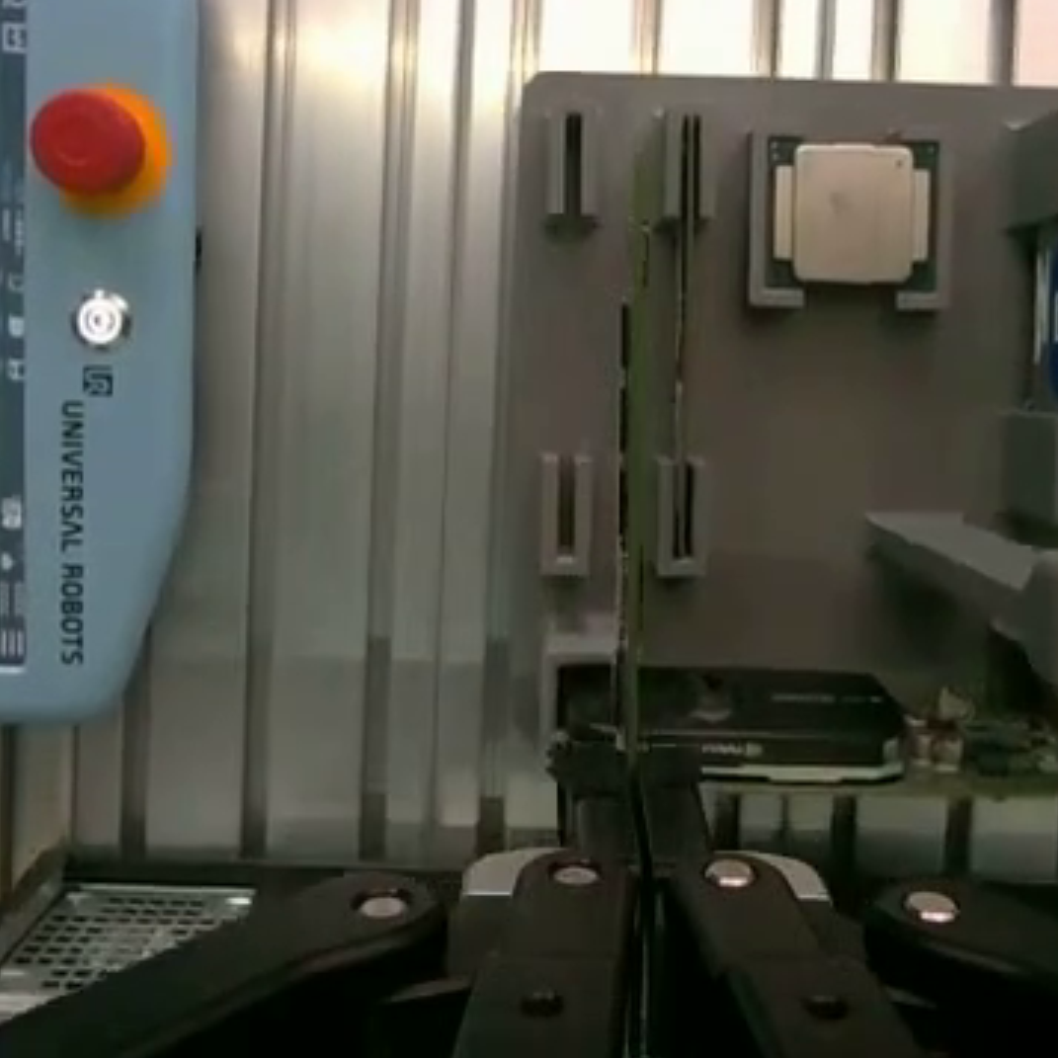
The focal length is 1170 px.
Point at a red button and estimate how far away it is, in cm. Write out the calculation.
Position in the image: (84, 137)
Endpoints: (31, 142), (143, 142)
Size in pixels = 143 - 31 = 112 px
Actual size ≈ 3.0 cm
Distance from the camera = focal length × actual size / size in pixels = 1170 × 3.0 / 112 = 31.3 cm
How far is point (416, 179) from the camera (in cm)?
38.4
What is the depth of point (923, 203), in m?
0.370
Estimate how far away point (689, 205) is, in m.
0.356
